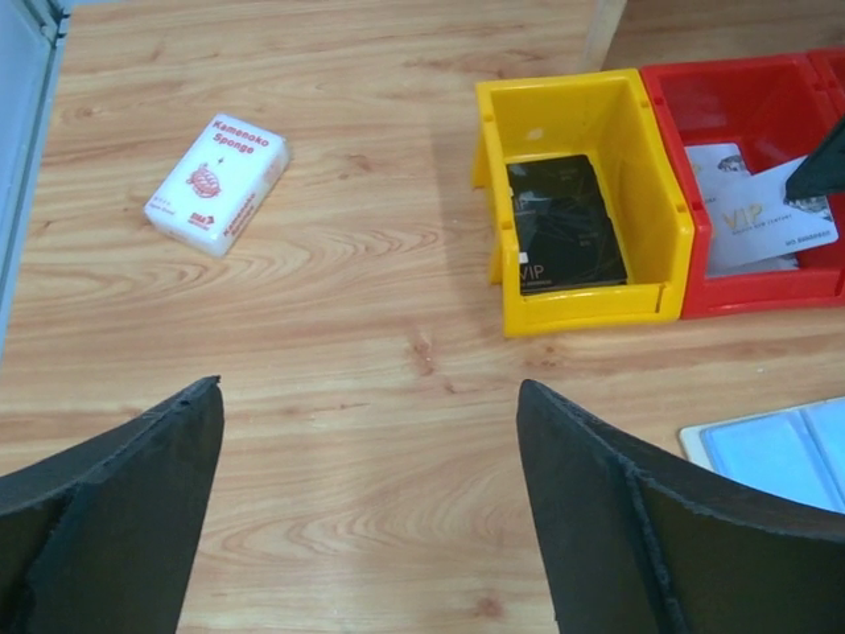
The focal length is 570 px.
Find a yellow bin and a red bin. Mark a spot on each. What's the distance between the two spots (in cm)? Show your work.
Yellow bin: at (568, 115), depth ~ 43.4 cm
Red bin: at (754, 105), depth ~ 43.8 cm
Gap across the image ~ 14.8 cm
Depth gap = 43.8 - 43.4 = 0.4 cm
Straight-line distance = sqrt(gap across the image**2 + depth gap**2) = sqrt(14.8**2 + 0.4**2) = 14.8 cm
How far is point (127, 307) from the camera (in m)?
0.446
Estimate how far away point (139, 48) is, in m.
0.560
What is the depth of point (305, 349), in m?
0.424
